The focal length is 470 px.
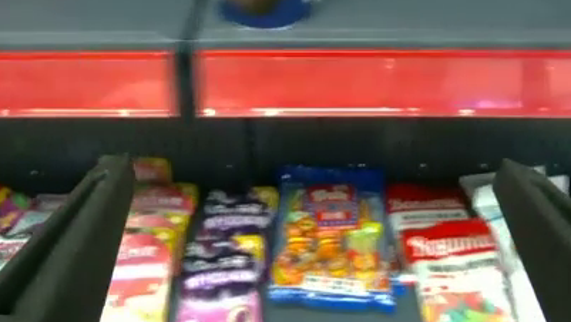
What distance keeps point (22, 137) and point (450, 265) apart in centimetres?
65.4

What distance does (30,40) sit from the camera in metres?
0.292

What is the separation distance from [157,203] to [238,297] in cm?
21.0

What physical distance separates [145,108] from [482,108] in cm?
20.8

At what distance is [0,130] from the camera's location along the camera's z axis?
2.324 feet

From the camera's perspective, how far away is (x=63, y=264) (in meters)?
0.086

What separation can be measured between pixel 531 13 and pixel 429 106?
0.317 ft

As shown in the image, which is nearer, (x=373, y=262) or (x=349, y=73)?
(x=349, y=73)

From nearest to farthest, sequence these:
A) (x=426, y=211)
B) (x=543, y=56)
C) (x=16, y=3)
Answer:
(x=543, y=56) → (x=16, y=3) → (x=426, y=211)

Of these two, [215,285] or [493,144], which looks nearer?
[215,285]

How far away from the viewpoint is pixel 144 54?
288 millimetres

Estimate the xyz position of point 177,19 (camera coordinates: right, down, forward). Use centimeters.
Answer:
(-7.1, -9.1, 31.2)

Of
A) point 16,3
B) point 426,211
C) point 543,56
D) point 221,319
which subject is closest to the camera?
point 543,56

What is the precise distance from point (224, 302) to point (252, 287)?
1.63 inches

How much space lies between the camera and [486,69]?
0.285 metres

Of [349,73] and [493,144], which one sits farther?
[493,144]

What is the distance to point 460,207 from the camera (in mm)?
684

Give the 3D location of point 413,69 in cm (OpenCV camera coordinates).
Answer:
(7.6, -5.4, 28.4)

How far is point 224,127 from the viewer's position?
701mm

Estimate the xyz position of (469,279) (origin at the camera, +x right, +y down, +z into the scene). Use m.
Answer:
(0.235, 0.154, 0.590)

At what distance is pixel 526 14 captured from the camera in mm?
311

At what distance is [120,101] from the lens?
0.295 meters

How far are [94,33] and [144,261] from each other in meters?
0.379
